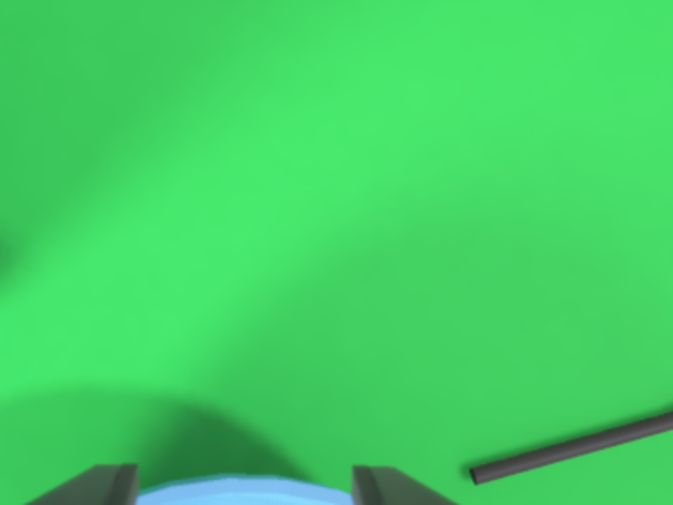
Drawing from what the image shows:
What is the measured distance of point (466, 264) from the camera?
0.237 m

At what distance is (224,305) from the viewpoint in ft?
0.737

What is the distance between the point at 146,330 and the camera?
0.221 meters

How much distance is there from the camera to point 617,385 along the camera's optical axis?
253 mm

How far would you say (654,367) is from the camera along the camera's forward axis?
25.5cm

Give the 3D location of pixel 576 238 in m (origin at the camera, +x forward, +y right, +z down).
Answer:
(0.243, 0.057, -0.003)

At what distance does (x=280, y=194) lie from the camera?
223 mm

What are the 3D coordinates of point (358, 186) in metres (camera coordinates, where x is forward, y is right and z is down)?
(0.227, 0.005, -0.015)

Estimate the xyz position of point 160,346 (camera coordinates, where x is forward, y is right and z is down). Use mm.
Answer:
(223, -41, 22)

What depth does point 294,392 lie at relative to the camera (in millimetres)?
233

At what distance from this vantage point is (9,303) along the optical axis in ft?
0.698

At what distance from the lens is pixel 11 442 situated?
219 millimetres
